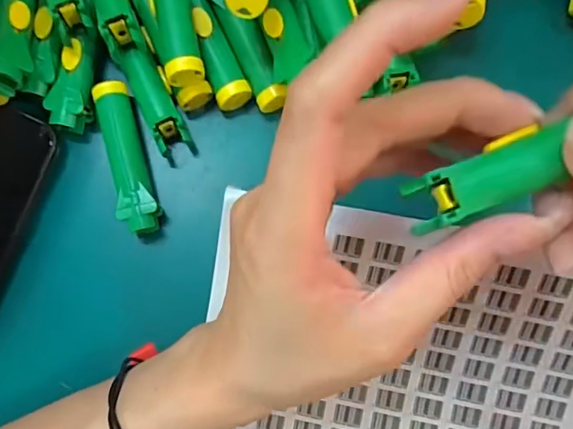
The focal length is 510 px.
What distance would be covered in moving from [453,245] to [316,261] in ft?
0.15

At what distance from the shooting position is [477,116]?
17.2cm

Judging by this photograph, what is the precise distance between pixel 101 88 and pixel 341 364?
0.20 m

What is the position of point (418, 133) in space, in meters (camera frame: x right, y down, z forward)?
(0.041, -0.025, 0.174)

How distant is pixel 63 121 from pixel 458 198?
8.19 inches

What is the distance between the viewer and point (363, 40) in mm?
137

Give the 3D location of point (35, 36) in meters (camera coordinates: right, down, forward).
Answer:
(-0.136, -0.095, 0.274)

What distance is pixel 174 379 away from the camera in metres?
0.20

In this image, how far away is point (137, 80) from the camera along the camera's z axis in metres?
0.28

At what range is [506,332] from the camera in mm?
266

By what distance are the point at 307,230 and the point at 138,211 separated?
0.14 meters

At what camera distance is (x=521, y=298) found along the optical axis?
26.2cm

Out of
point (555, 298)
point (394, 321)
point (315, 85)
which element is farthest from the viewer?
point (555, 298)

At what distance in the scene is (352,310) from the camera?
167 millimetres

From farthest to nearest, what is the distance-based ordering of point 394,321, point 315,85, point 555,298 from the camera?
point 555,298 → point 394,321 → point 315,85

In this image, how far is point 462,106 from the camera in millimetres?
170

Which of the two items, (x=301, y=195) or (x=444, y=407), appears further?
(x=444, y=407)

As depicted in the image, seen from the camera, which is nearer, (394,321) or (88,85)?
(394,321)

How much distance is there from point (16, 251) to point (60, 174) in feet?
0.16

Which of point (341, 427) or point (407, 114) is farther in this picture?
point (341, 427)

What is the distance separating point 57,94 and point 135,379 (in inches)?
6.29

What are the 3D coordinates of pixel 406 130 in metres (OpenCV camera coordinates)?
(0.037, -0.025, 0.172)

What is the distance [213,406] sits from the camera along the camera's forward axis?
0.19m
